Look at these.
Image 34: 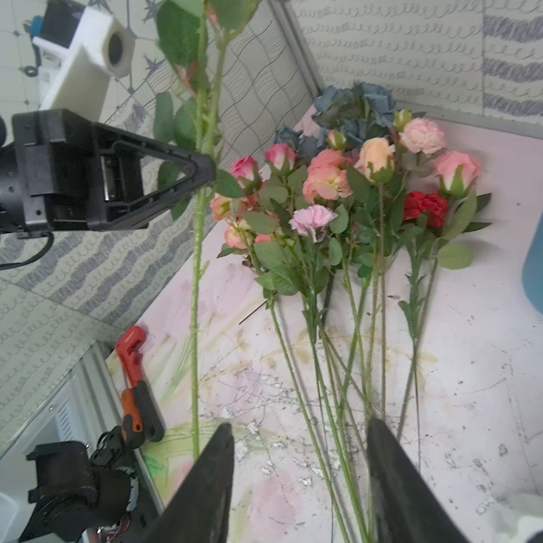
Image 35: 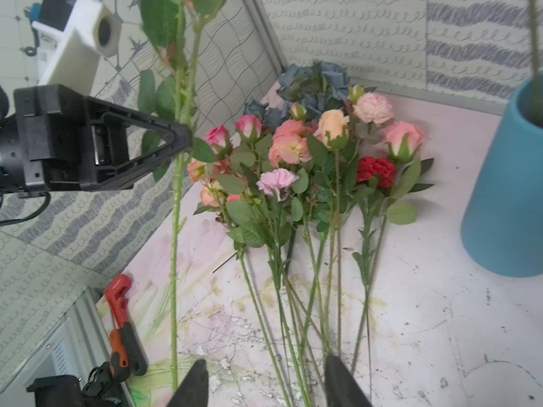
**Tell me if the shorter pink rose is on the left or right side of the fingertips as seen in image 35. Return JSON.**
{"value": "right"}

